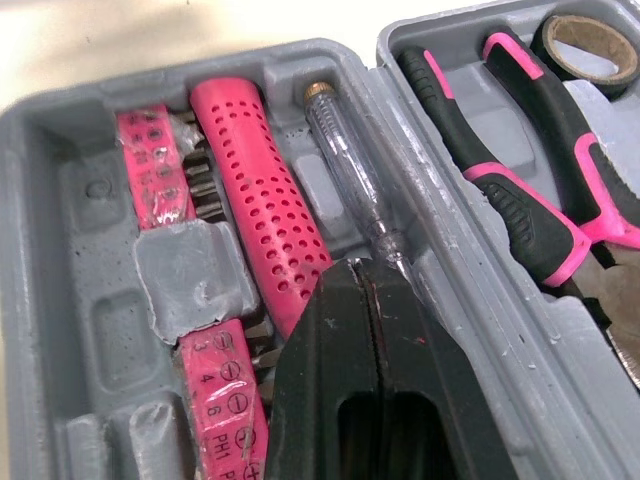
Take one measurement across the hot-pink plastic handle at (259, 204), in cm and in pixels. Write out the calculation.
True size ≈ 2.0 cm
Edges: (233, 215), (298, 188)
Size in the image = √((298 − 233)² + (215 − 188)²) = 70 px
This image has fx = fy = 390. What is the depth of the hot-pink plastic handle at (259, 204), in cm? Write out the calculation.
Distance = focal length × true size ÷ size in the image = 390 × 2.0 ÷ 70 = 11.1 cm
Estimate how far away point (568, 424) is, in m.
0.093
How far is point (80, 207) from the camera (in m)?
0.118
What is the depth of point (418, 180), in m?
0.118
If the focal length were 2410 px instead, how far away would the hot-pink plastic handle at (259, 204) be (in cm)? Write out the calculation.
Distance = focal length × true size ÷ size in the image = 2410 × 2.0 ÷ 70 = 68.9 cm
